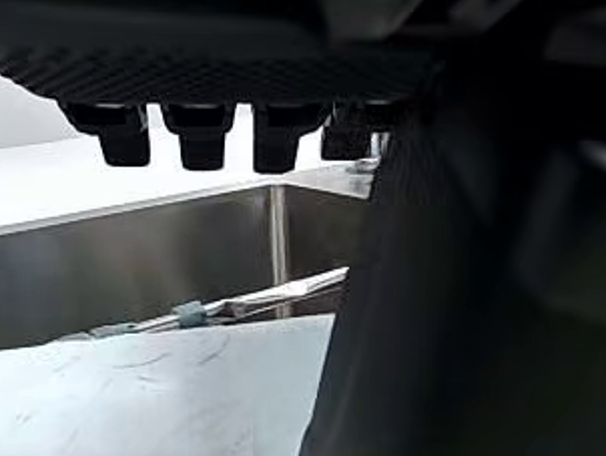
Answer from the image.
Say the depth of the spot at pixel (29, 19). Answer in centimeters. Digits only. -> 5.2
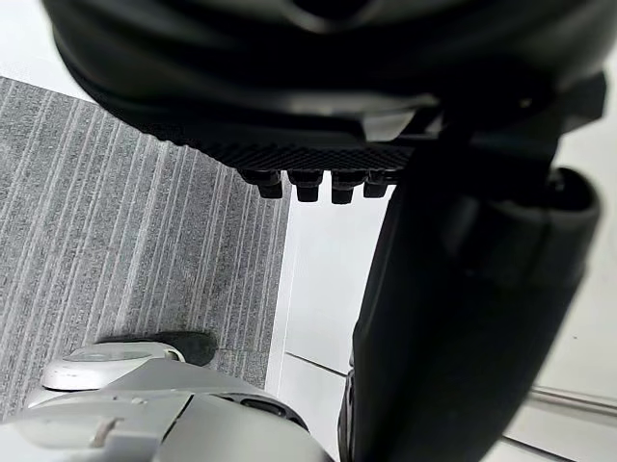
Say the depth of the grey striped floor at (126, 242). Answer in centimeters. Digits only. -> 55.7
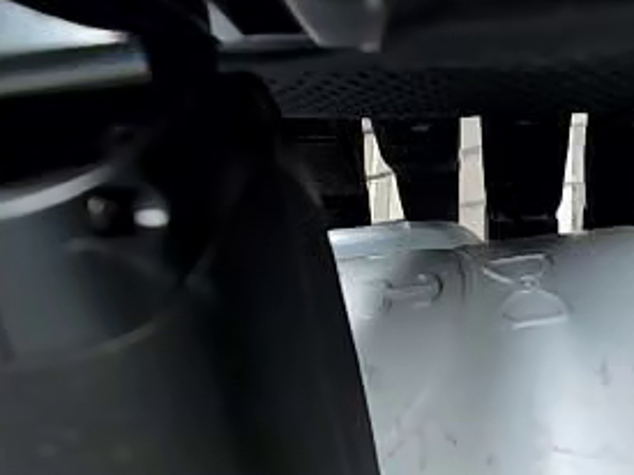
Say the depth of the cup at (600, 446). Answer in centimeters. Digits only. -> 8.5
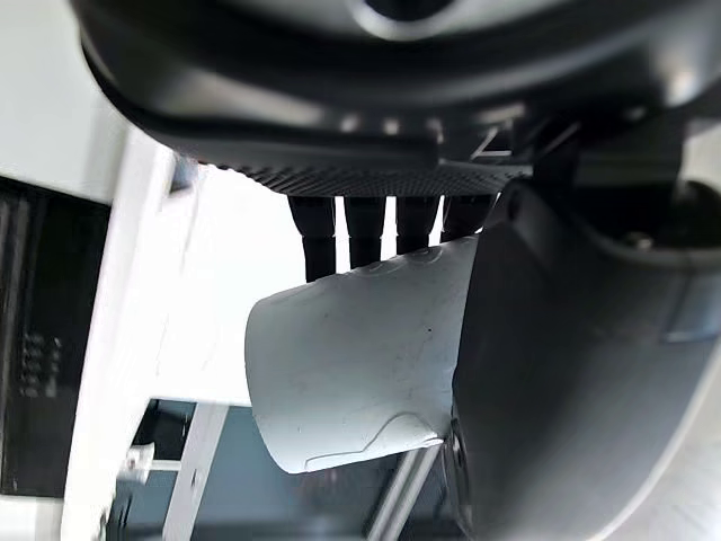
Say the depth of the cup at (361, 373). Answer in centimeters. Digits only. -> 8.6
